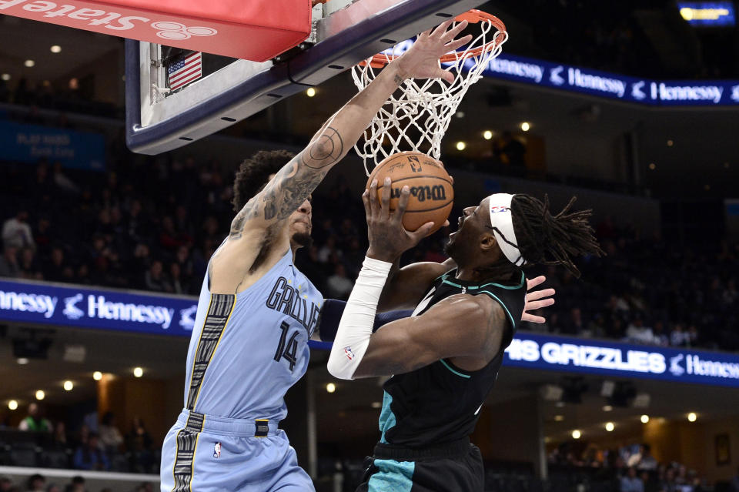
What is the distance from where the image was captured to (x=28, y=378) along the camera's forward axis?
1858cm

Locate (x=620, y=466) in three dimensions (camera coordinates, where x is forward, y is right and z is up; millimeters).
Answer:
(18641, 4410, -3876)

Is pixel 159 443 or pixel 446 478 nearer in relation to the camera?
pixel 446 478

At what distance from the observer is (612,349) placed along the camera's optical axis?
17375 millimetres

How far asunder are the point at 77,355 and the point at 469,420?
40.2ft

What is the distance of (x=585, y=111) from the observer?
940 inches

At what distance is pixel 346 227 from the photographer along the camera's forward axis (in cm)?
1798

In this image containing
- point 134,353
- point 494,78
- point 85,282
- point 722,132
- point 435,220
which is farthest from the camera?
point 722,132

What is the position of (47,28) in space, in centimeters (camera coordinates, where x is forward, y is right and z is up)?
(2036, -617, 416)

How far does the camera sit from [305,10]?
384cm

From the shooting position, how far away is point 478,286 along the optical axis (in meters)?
3.99

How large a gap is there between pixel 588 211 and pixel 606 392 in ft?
49.0

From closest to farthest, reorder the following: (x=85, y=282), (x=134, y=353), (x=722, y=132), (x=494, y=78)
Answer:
1. (x=85, y=282)
2. (x=134, y=353)
3. (x=494, y=78)
4. (x=722, y=132)

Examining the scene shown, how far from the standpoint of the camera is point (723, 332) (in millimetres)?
19359

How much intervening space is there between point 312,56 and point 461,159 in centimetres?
1913

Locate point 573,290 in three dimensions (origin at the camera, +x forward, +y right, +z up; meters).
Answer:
(19.14, 3.67, -0.80)

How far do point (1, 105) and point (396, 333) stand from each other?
16.3 meters

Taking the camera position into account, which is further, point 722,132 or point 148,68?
point 722,132

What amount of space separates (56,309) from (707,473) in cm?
1694

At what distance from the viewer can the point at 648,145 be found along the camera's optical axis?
85.8 ft

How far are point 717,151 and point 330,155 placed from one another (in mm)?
24461

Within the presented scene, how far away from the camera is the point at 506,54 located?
22172mm
